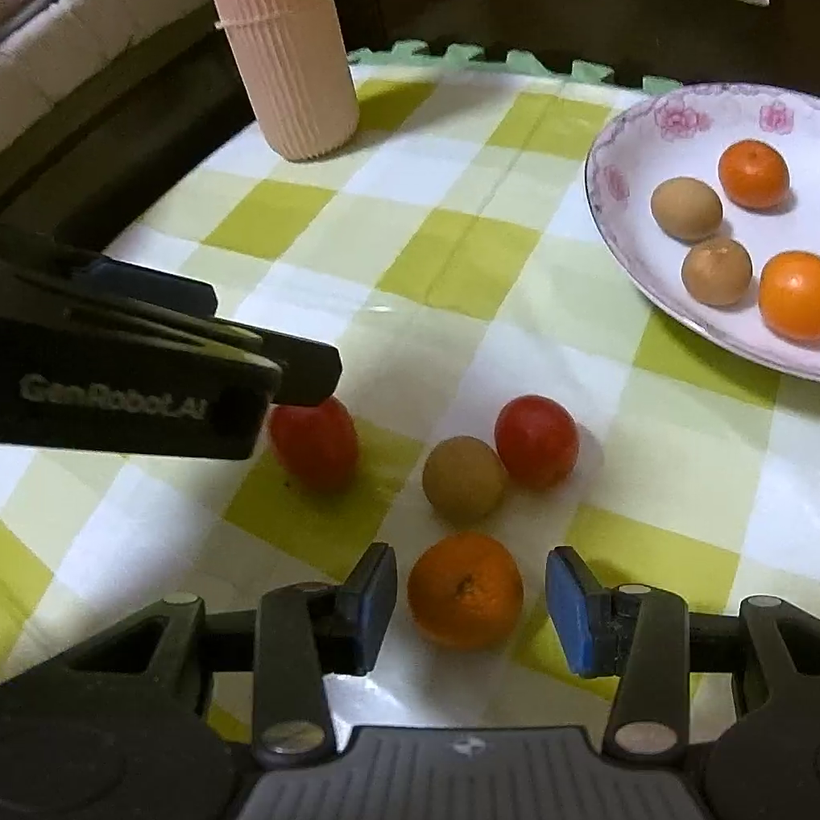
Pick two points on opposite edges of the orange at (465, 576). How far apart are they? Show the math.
Actual size ≈ 3.2 cm
Edge pixels: (465, 532), (465, 649)
Apparent size = 649 − 532 = 117 px
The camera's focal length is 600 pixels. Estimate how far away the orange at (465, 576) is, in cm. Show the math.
Depth = focal length × actual size ÷ apparent size = 600 × 3.2 ÷ 117 = 16.4 cm
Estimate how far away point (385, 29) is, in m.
0.375
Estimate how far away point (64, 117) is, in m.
0.260
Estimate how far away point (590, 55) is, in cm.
32.2
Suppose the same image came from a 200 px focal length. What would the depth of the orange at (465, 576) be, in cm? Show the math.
Depth = focal length × actual size ÷ apparent size = 200 × 3.2 ÷ 117 = 5.5 cm
